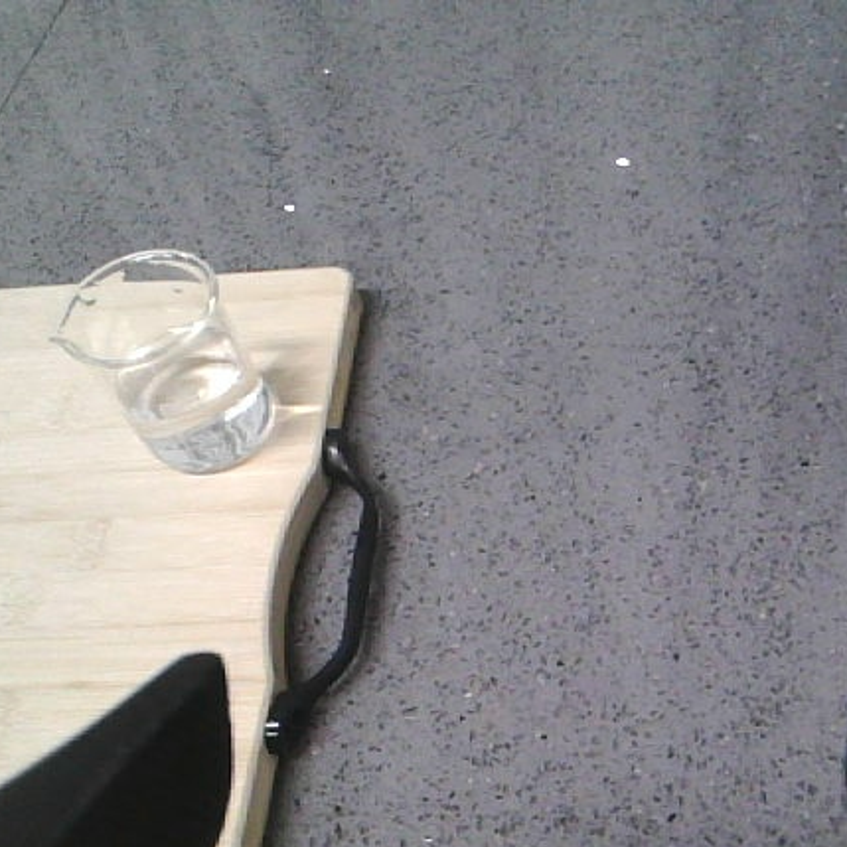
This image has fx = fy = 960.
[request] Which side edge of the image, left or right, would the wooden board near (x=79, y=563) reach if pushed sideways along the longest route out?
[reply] right
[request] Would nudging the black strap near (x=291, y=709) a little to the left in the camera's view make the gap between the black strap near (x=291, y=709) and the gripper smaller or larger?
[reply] larger
